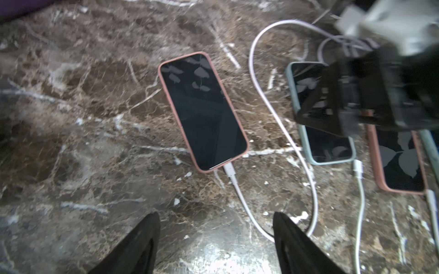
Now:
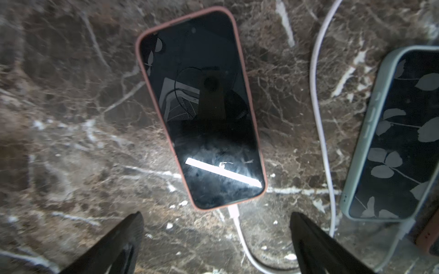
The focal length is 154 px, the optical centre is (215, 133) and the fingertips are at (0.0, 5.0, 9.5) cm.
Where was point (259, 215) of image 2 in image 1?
[252, 177]
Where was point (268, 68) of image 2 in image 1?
[230, 78]
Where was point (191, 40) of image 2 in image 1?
[187, 65]
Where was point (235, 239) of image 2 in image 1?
[238, 208]
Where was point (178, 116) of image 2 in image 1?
[182, 101]
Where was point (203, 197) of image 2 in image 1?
[205, 159]
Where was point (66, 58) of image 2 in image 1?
[112, 80]
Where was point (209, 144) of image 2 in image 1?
[204, 116]
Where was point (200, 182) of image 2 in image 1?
[201, 147]
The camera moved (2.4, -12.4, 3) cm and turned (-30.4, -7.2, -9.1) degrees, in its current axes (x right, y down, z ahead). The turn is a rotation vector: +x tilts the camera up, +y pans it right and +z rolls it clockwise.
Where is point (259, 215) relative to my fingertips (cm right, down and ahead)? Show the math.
Match in image 1: (252, 177)
Lens distortion: small
With the camera's turn undone = (252, 177) rotated by (30.4, 7.2, 9.1) degrees = (272, 101)
Shift in y = 101 − 215 = -114 px
Pixels from centre = 101 − 133 = -32 px
Depth = (focal length × move down − pixels from centre × move ahead) / shift = (154 × (-12.4) − (-32) × 3) / (-114) = (-1909.6 − (-96)) / (-114) = -1813.6 / (-114) = 15.9 cm
Right of the camera ≈ 4.6 cm
Down from the camera ≈ 8.0 cm
Offset = (right, down, depth) − fingertips = (4.6, 8.0, 15.9) − (0.0, 5.0, 9.5) = (4.6, 3.0, 6.4) cm
Would closing now pinch that exact spot? no
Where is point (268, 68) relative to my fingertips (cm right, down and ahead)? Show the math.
Match in image 1: (230, 78)
Lens distortion: small
With the camera's turn undone = (230, 78) rotated by (30.4, 7.2, 9.1) degrees = (284, -47)
Shift in y = -47 − 68 = -115 px
Pixels from centre = -47 − 133 = -180 px
Depth = (focal length × move down − pixels from centre × move ahead) / shift = (154 × (-12.4) − (-180) × 3) / (-115) = (-1909.6 − (-540)) / (-115) = -1369.6 / (-115) = 11.9 cm
Right of the camera ≈ 4.1 cm
Down from the camera ≈ -4.7 cm
Offset = (right, down, depth) − fingertips = (4.1, -4.7, 11.9) − (0.0, 5.0, 9.5) = (4.1, -9.7, 2.4) cm
Would closing now pinch that exact spot? no
